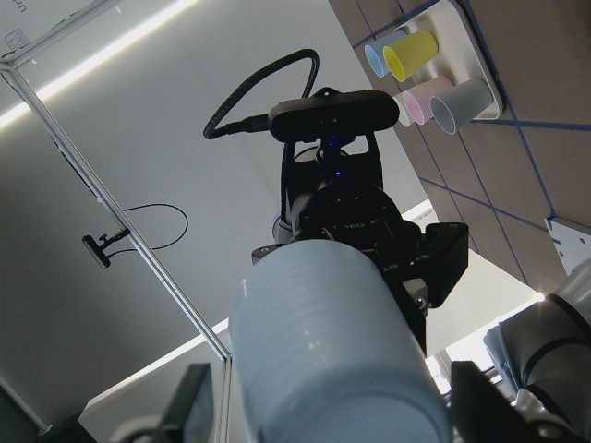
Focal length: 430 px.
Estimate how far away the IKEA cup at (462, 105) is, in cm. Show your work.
Actual size ≈ 6.2 cm
Opposite edges: (454, 87), (469, 119)
Size in the image = √((469 - 454)² + (119 - 87)²) = 35 px
Depth = focal length · actual size / size in the image = 430 · 6.2 / 35 = 76.2 cm
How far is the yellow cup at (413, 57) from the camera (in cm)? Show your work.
Actual size ≈ 6.3 cm
Opposite edges: (404, 38), (419, 68)
Size in the image = √((419 - 404)² + (68 - 38)²) = 34 px
Depth = focal length · actual size / size in the image = 430 · 6.3 / 34 = 79.7 cm
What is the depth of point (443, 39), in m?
0.782
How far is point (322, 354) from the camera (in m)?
0.120
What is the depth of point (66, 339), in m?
2.467
